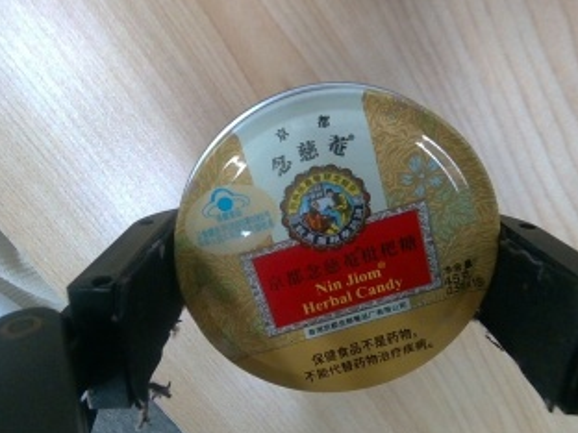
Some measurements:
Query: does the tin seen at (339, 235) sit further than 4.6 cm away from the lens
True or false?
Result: True.
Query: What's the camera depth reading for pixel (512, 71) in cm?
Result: It's roughly 16.9 cm from the lens.
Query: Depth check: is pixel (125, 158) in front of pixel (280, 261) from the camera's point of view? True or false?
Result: False.
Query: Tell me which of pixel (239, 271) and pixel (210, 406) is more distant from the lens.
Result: Pixel (210, 406) lies farther out.
